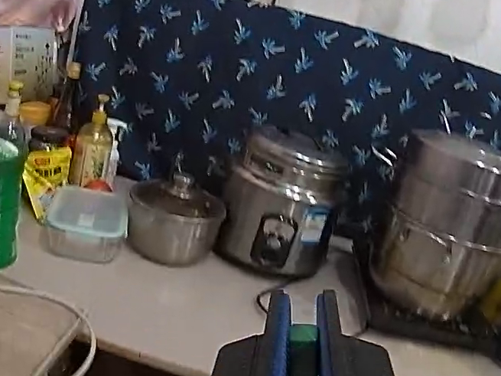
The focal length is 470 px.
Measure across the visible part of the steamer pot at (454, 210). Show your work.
True span ≈ 34.1 cm
Opposite edges: (415, 313), (482, 143)
Span in the image = √((482 − 415)² + (313 − 143)²) = 183 px
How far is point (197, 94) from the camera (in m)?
1.127
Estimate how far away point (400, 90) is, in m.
1.101
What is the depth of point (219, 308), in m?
0.765
